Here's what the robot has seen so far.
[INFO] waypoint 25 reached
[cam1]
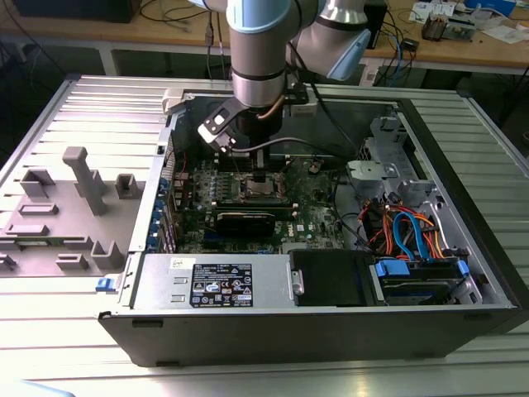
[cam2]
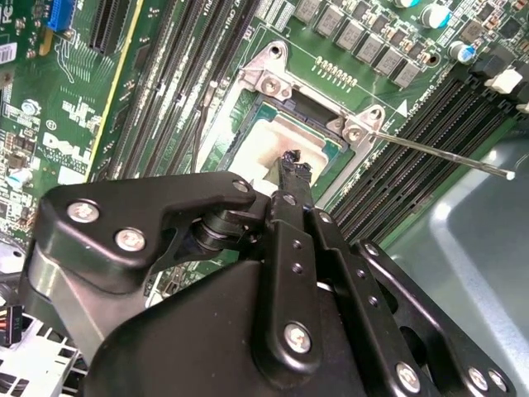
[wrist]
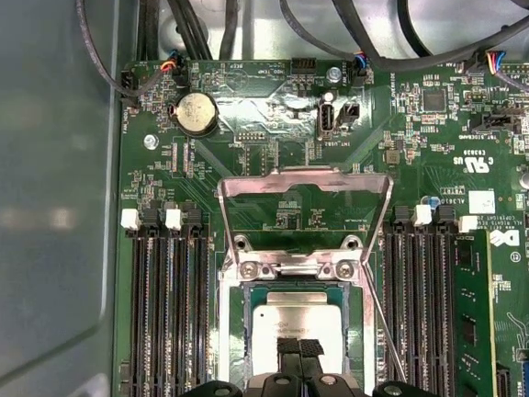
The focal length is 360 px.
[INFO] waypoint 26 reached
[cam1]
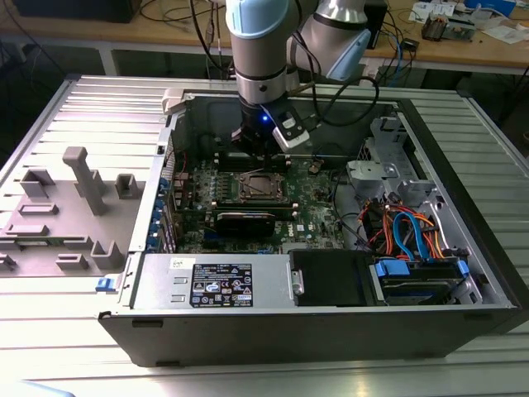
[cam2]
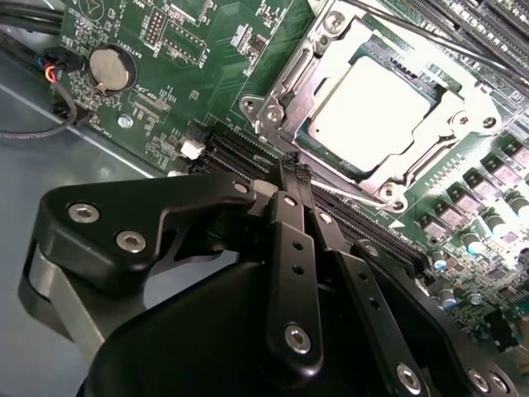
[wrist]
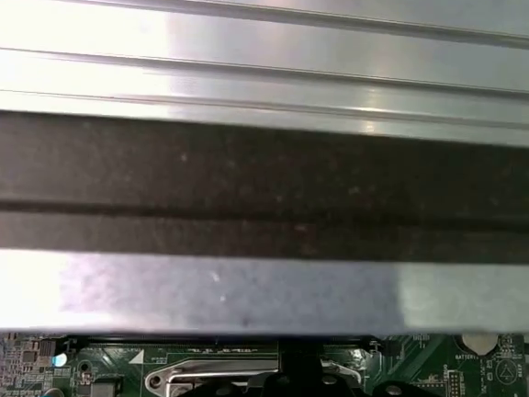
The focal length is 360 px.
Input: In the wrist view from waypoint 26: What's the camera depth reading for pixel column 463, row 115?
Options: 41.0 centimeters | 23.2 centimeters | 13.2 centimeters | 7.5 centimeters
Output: 23.2 centimeters
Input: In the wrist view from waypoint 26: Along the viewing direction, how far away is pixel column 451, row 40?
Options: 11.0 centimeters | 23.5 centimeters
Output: 23.5 centimeters
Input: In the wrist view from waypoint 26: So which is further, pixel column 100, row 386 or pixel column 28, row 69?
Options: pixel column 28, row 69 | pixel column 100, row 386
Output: pixel column 28, row 69
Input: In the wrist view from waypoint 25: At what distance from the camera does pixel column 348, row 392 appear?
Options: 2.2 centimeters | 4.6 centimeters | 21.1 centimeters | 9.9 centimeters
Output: 9.9 centimeters
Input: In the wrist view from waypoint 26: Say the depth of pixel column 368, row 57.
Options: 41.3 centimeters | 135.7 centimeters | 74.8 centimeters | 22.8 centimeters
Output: 22.8 centimeters
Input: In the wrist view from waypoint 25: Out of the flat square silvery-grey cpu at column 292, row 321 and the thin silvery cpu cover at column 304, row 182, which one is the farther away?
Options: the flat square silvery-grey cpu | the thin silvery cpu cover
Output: the flat square silvery-grey cpu
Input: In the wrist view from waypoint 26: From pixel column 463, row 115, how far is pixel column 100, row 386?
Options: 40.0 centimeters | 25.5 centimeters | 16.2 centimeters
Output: 25.5 centimeters
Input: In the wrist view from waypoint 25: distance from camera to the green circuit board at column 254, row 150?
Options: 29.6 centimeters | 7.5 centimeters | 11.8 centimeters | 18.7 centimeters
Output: 18.7 centimeters
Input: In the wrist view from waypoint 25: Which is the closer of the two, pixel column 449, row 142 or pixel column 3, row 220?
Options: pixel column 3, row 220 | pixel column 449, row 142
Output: pixel column 3, row 220
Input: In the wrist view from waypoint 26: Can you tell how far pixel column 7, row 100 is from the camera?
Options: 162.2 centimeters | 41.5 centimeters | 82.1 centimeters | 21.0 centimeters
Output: 21.0 centimeters
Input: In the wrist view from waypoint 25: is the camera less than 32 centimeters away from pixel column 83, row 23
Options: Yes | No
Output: Yes
